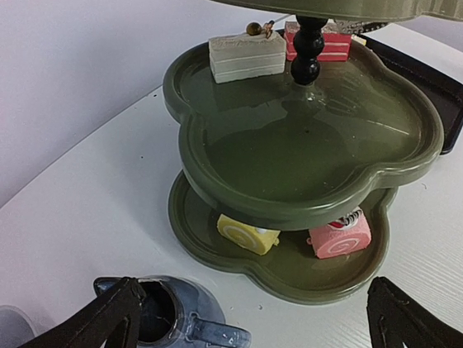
Give the straight-line distance between the white cake near (244, 56) and the tool tip. A rough figure will do.

Something like 20 cm.

Looking at the image, does the pink layered cake near (347, 235) sit to the right of the end effector? (Y/N)

Y

How far does the hand need to go straight ahead to be even with the pink layered cake near (347, 235)? A rough figure will do.

Roughly 12 cm ahead of the tips.

